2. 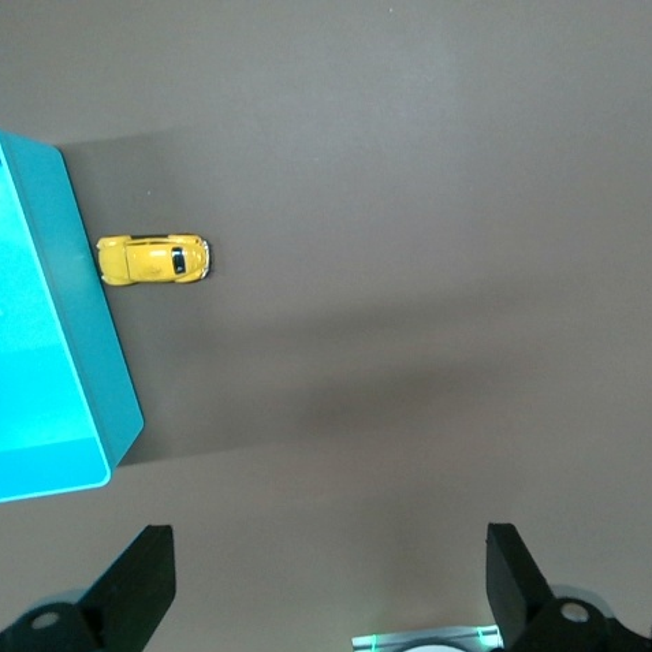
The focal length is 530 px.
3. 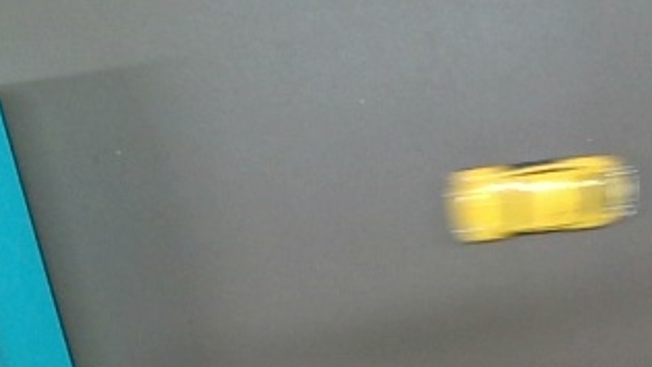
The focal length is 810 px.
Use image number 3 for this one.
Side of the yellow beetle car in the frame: right.
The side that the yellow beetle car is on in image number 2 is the left.
